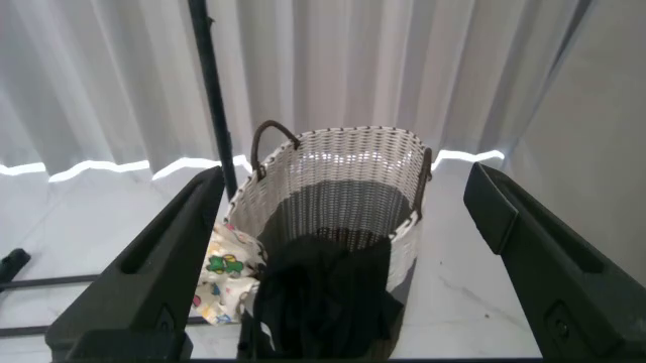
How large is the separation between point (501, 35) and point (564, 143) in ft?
1.55

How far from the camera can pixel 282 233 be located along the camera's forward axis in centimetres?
77.6

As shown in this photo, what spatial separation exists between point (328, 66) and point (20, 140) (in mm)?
1289

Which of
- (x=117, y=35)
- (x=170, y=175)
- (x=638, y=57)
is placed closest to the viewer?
(x=638, y=57)

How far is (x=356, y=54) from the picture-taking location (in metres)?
1.21

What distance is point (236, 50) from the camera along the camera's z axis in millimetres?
1163

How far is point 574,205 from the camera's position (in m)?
1.01

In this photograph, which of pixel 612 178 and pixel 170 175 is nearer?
pixel 612 178

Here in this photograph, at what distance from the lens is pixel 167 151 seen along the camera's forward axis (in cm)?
139.3

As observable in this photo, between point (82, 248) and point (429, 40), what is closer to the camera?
point (82, 248)

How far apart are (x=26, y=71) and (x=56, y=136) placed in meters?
0.26

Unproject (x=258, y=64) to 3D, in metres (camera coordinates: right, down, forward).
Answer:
(-0.218, -0.434, 1.180)

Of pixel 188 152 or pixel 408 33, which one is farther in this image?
pixel 188 152

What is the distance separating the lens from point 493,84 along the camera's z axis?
133.4 cm

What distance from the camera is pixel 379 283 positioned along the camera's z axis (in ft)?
1.48

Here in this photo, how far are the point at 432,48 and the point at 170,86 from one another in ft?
3.34

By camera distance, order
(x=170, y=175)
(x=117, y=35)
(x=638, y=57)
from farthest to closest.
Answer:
(x=170, y=175) → (x=117, y=35) → (x=638, y=57)

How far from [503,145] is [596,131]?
21.17 inches

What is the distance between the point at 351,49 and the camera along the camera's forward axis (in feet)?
3.91

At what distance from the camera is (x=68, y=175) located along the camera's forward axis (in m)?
1.29

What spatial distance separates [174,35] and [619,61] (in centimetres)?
139.4

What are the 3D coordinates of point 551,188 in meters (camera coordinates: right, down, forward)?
(0.793, 0.016, 1.095)

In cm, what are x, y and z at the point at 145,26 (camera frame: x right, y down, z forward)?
(-59.8, -54.4, 111.8)
